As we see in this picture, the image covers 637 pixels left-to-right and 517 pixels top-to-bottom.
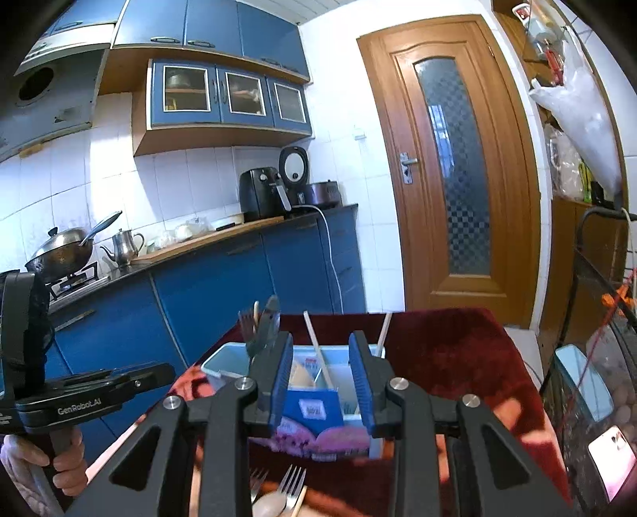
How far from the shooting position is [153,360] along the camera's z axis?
0.598m

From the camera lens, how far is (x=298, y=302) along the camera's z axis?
3.738 feet

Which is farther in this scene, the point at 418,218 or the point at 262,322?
the point at 418,218

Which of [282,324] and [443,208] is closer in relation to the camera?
[282,324]

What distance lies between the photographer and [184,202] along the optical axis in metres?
1.113

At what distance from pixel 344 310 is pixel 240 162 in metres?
1.144

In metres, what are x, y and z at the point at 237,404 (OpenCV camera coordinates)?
(-0.026, 0.041, 0.067)

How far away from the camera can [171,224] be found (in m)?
1.068

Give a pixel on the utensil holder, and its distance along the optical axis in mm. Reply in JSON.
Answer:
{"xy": [223, 362], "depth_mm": 269}

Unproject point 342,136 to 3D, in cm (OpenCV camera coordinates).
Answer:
(14.6, -88.7, 136.7)

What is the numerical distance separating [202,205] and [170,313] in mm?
775

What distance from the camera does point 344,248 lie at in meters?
1.441

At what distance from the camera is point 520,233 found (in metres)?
0.954

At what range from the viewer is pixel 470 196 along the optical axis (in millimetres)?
1067

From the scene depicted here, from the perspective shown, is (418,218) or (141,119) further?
(418,218)

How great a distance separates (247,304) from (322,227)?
58.4cm

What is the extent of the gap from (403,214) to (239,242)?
0.934m

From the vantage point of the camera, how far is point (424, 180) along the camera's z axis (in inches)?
46.31
